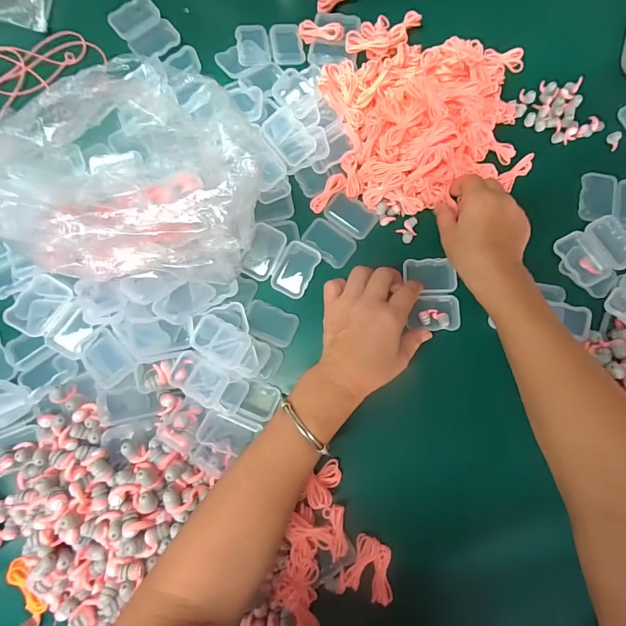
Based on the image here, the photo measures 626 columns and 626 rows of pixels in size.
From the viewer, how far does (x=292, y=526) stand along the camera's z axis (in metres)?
0.34

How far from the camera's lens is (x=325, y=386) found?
30.8 centimetres

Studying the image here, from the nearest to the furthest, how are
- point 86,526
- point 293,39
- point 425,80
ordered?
point 86,526 < point 425,80 < point 293,39

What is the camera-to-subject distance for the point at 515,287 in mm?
311

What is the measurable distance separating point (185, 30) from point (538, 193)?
49.6 centimetres

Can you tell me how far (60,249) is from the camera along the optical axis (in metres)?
0.29

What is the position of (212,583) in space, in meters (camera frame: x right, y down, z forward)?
(-0.064, 0.172, 0.241)

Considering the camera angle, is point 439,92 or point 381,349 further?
point 439,92

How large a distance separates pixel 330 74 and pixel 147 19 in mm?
236

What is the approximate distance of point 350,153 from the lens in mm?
392

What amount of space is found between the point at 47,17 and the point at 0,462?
49.1 centimetres

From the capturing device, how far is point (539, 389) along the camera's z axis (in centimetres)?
28.8

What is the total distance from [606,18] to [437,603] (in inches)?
28.87

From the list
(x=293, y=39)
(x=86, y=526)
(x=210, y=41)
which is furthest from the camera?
(x=210, y=41)

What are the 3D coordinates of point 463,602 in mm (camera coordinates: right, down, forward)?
(145, 279, 362)

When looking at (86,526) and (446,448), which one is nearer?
(86,526)

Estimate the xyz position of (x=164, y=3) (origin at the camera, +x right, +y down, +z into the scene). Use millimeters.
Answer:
(-188, -395, 470)

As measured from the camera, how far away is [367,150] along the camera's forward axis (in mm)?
378

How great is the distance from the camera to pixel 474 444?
0.35m

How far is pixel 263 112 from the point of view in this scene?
1.337 ft

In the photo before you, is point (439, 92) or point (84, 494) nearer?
point (84, 494)

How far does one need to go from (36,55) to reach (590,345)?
0.68 m

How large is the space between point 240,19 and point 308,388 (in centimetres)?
50.6
